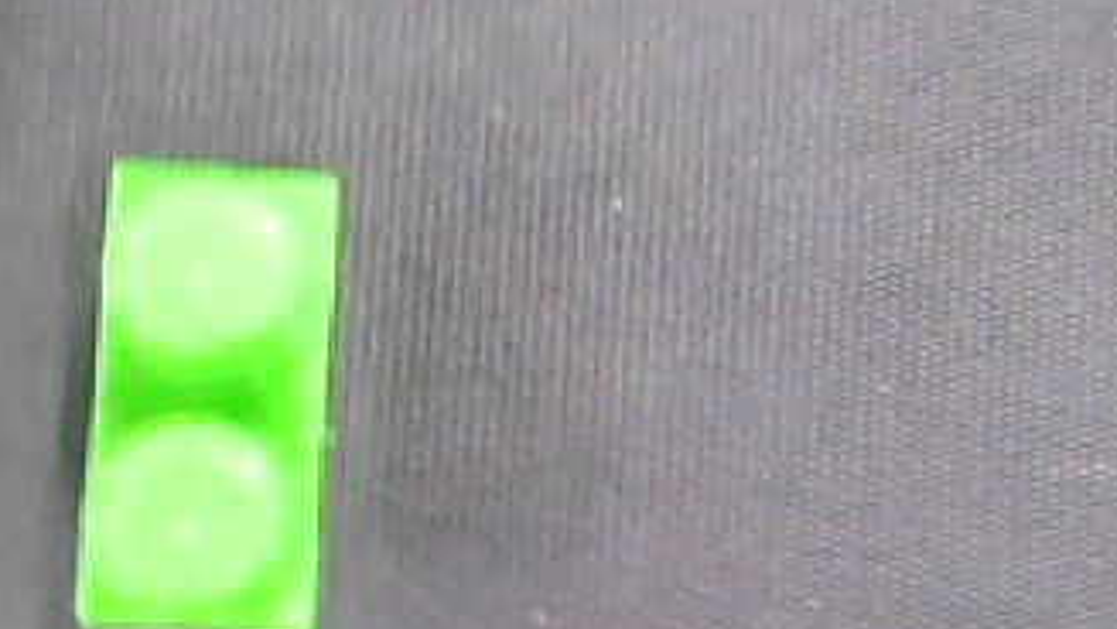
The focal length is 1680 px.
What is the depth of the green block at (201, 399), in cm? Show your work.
True span ≈ 3.0 cm
Edges: (95, 394), (327, 407)
Span in pixels = sqrt((327 - 95)^2 + (407 - 394)^2) = 232 px
Distance = focal length * true span / span in pixels = 1680 * 3.0 / 232 = 21.7 cm
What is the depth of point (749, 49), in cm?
26.5
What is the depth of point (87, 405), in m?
0.26
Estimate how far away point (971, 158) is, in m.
0.27
